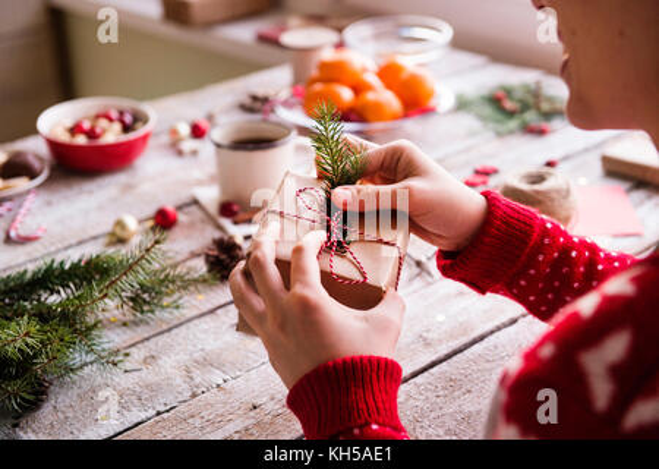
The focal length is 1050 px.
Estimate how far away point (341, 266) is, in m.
0.893
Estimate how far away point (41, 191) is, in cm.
128.5
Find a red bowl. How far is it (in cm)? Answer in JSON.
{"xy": [95, 150], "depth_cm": 129.7}
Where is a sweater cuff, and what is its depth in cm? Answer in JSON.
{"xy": [347, 396], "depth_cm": 81.9}
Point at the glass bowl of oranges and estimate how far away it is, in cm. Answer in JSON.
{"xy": [366, 91], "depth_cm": 142.0}
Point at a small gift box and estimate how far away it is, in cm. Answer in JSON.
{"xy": [344, 246], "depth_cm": 90.4}
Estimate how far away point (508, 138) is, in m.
1.423
